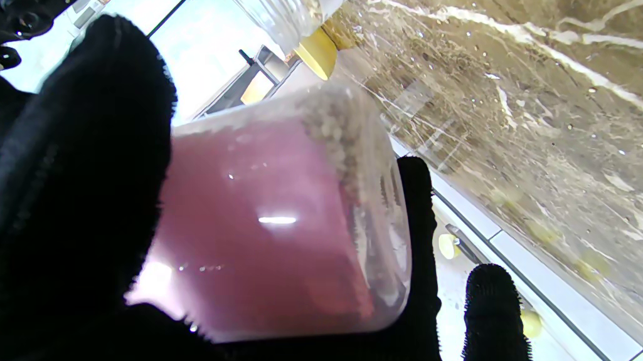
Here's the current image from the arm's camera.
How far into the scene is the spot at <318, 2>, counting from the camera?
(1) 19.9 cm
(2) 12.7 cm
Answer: 2
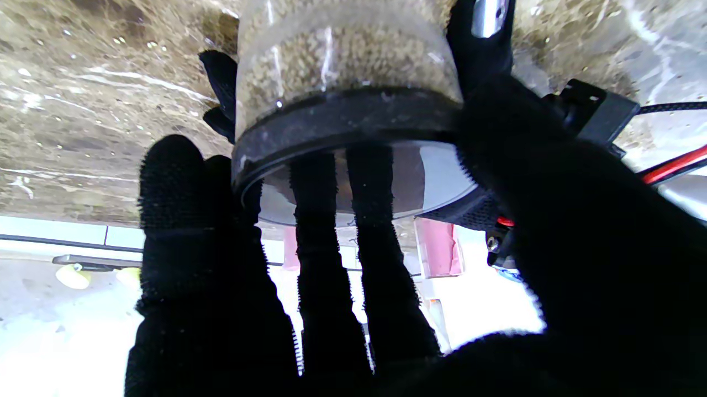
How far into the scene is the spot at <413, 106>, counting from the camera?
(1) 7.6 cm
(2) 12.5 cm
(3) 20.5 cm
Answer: 1
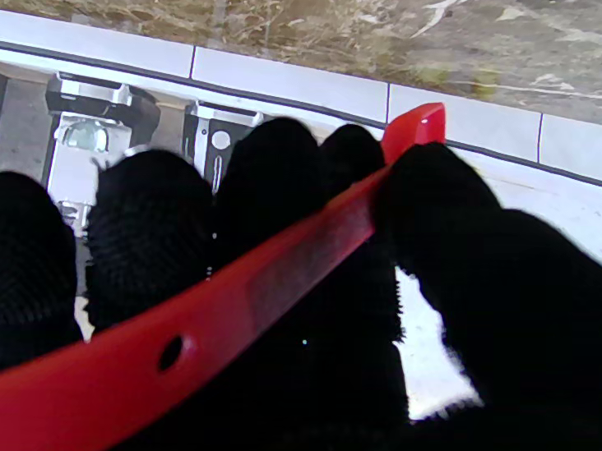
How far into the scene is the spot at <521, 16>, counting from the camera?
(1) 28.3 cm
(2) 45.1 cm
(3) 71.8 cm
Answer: 1
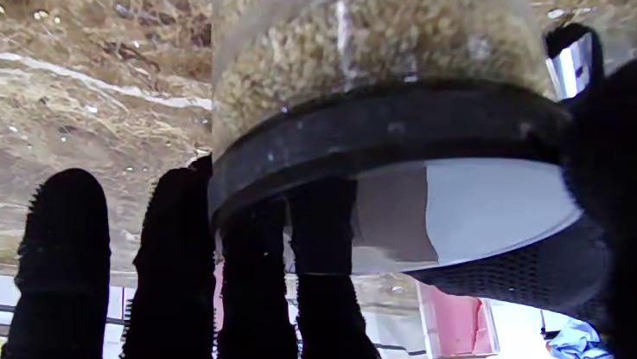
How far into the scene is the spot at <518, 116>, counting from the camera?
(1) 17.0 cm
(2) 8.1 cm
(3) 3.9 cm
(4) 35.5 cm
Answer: 2
